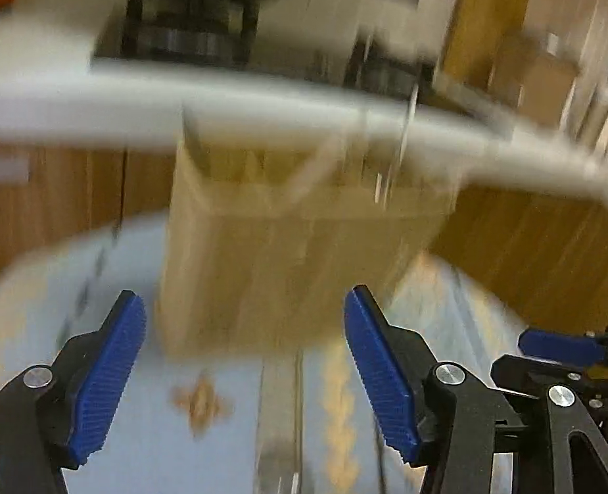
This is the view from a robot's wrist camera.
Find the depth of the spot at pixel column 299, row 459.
Roughly 24.5 centimetres.
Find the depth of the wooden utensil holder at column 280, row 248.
Roughly 22.2 centimetres.
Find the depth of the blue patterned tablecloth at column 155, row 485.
Roughly 19.8 centimetres.
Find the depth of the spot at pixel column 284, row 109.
Roughly 41.0 centimetres.
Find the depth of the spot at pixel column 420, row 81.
Roughly 73.2 centimetres.
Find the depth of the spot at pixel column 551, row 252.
Roughly 91.9 centimetres.
